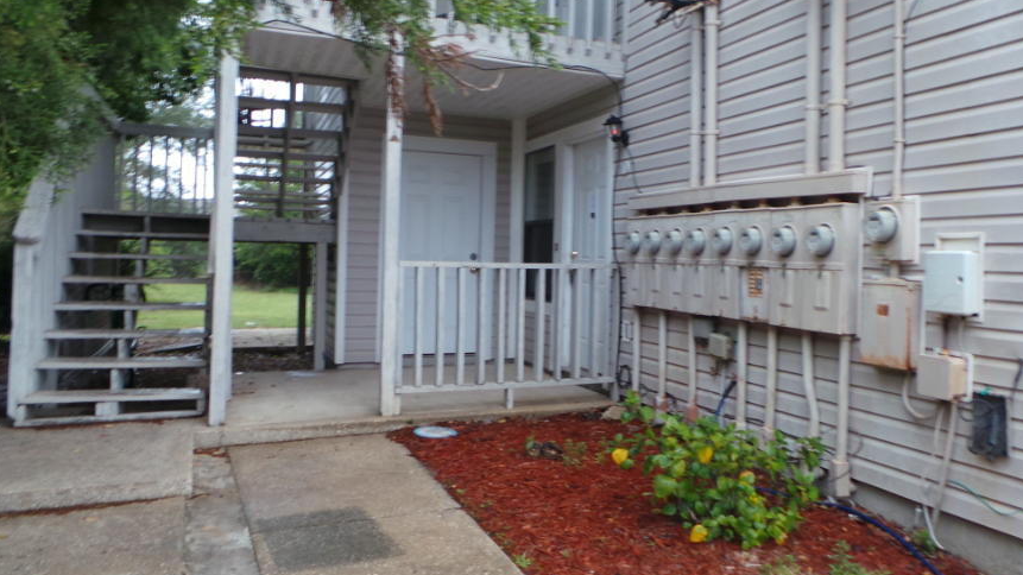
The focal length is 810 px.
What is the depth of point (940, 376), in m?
3.35
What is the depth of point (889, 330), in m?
3.65
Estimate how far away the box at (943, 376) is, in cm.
340.3
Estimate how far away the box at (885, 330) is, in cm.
369.1
